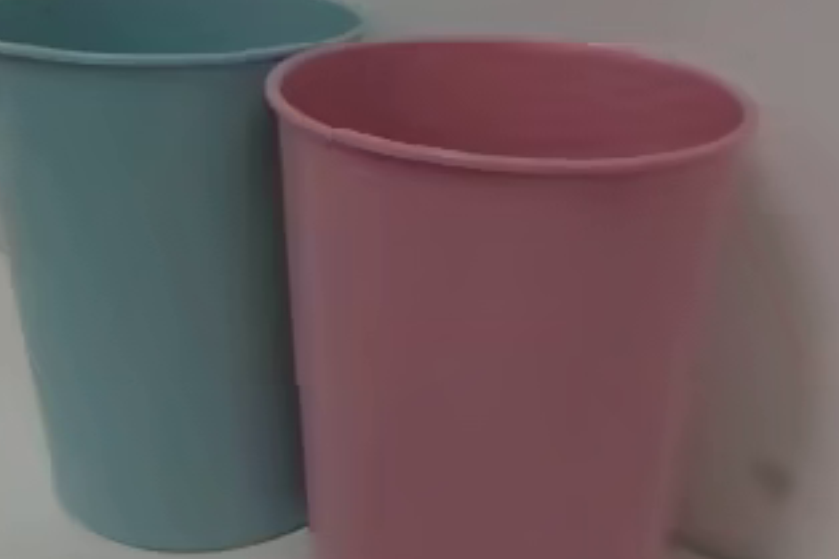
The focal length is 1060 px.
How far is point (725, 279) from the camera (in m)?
0.43
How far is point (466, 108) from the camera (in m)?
0.42
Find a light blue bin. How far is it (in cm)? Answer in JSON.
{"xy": [132, 167], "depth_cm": 37.7}
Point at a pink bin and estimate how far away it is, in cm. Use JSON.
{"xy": [492, 311], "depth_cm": 31.2}
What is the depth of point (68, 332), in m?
0.42
